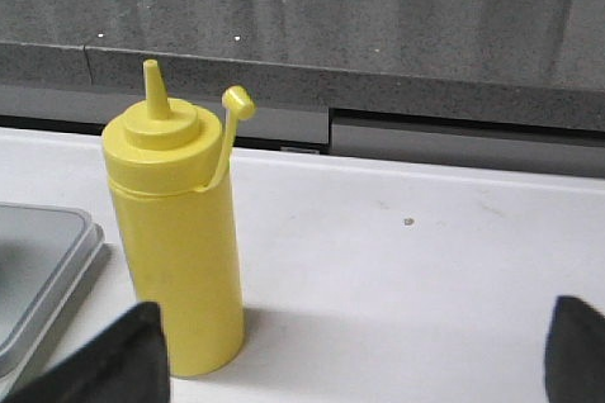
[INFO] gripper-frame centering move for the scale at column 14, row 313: left by 213 mm; down by 143 mm
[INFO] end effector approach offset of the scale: 230 mm
